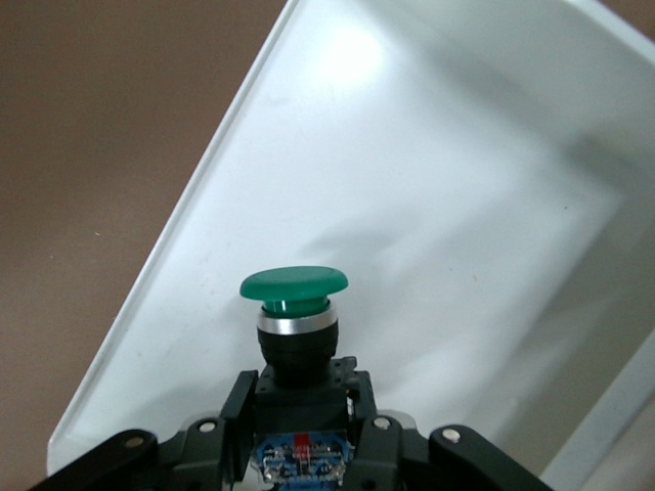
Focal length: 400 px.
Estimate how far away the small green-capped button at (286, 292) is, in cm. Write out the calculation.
True size ≈ 3.4 cm
Opposite edges: (241, 292), (336, 292)
Apparent size = 336 - 241 = 95 px
Depth = focal length * true size / apparent size = 400 * 3.4 / 95 = 14.3 cm
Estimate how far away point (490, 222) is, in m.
0.258
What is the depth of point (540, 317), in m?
0.269
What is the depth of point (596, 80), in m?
0.236
